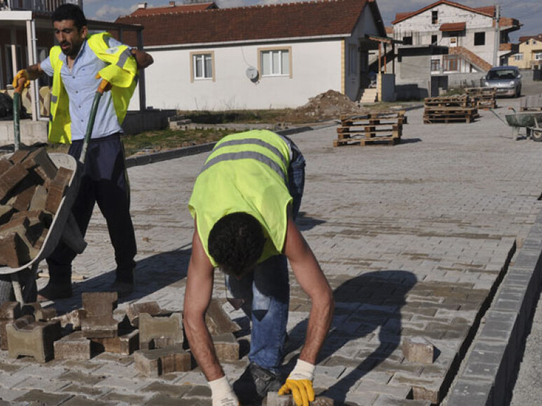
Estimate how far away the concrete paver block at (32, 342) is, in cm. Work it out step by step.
Endpoints: (5, 332), (60, 332)
Physical span ≈ 31.6 cm
Apparent span = 60 − 5 = 55 px
Focal length ≈ 800 px
Depth = focal length × physical span ÷ apparent span = 800 × 31.6 ÷ 55 = 459.6 cm
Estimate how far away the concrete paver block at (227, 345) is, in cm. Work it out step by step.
Endpoints: (226, 333), (226, 361)
Physical span ≈ 16.0 cm
Apparent span = 361 − 333 = 28 px
Depth = focal length × physical span ÷ apparent span = 800 × 16.0 ÷ 28 = 457.1 cm
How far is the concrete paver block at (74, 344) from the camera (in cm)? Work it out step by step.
Endpoints: (53, 346), (91, 346)
Physical span ≈ 21.8 cm
Apparent span = 91 − 53 = 38 px
Depth = focal length × physical span ÷ apparent span = 800 × 21.8 ÷ 38 = 458.9 cm
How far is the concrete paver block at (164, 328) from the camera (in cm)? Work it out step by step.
Endpoints: (138, 330), (183, 330)
Physical span ≈ 25.7 cm
Apparent span = 183 − 138 = 45 px
Depth = focal length × physical span ÷ apparent span = 800 × 25.7 ÷ 45 = 456.9 cm
